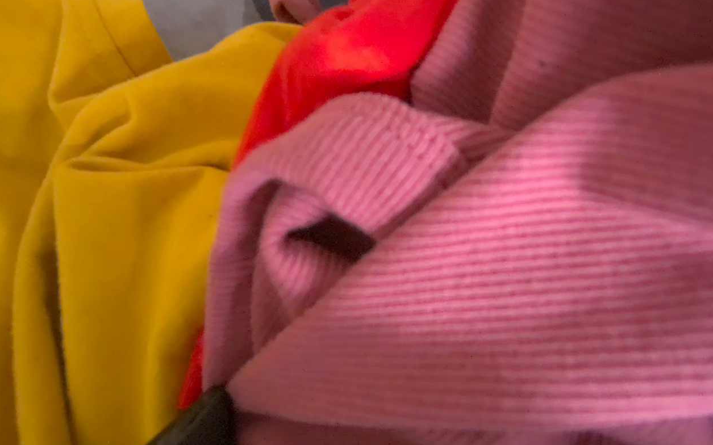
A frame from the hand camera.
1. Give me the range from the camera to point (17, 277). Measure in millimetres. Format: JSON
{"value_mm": 110}
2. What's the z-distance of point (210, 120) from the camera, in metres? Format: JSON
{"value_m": 0.115}
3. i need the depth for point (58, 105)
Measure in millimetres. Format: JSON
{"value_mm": 135}
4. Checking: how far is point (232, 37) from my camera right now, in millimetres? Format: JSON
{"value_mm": 134}
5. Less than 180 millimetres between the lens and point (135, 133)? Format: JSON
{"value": true}
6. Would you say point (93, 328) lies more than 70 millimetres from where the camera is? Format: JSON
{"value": true}
